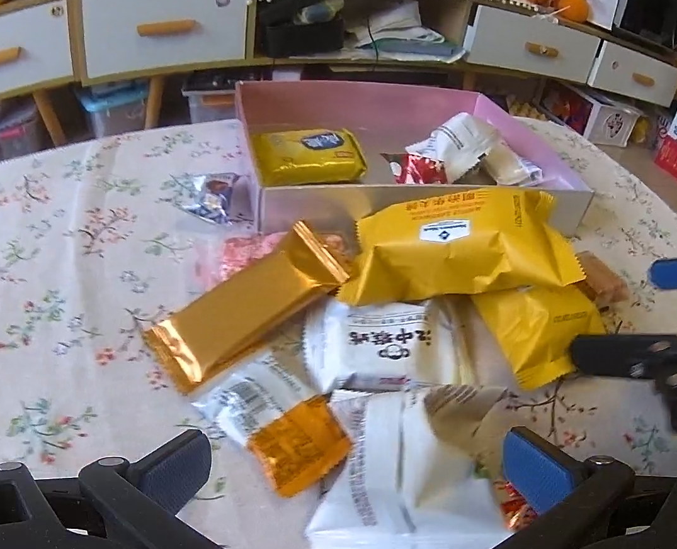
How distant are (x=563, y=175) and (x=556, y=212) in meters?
0.050

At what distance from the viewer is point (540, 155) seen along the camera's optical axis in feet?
1.241

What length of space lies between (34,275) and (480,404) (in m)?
0.275

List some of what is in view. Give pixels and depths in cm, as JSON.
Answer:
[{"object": "small orange packet", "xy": [299, 449], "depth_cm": 18.4}, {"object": "silver packet", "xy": [211, 197], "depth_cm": 30.6}, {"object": "gold bar", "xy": [245, 307], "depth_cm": 22.9}, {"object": "white packet", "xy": [384, 346], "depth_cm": 22.4}, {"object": "yellow packet", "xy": [312, 156], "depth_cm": 33.7}, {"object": "shallow pink box", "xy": [491, 109], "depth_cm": 44.2}]

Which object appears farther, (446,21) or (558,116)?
(558,116)

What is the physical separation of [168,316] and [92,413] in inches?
2.77

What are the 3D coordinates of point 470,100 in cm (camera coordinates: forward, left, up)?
(45.9, -13.5, 18.6)

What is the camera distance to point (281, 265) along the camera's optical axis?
0.238m

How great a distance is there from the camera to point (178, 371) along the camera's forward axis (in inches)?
8.40

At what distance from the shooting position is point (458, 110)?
46.1 centimetres

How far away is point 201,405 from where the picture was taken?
203mm

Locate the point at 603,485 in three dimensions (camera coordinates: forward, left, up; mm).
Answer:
(75, -52, -41)

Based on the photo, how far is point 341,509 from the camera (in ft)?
0.503

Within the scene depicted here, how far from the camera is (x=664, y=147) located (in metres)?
1.390

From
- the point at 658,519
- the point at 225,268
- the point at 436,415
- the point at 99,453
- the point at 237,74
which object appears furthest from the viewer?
the point at 237,74

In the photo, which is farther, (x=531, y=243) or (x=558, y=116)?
(x=558, y=116)

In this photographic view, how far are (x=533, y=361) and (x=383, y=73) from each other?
106.7cm

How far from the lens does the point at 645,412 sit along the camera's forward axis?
0.220 meters
